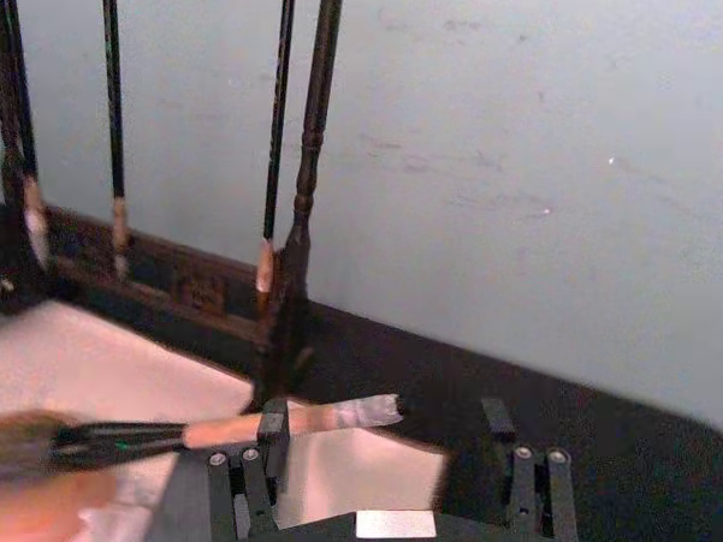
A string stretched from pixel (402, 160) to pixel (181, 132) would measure 25 centimeters.
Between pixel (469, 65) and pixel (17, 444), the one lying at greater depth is pixel (469, 65).
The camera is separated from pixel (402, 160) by 44 centimeters.
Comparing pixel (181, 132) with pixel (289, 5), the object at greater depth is pixel (181, 132).
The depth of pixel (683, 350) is 42 centimeters.
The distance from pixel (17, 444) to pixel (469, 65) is 42 centimeters.
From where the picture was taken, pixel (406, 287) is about 48 centimeters away.
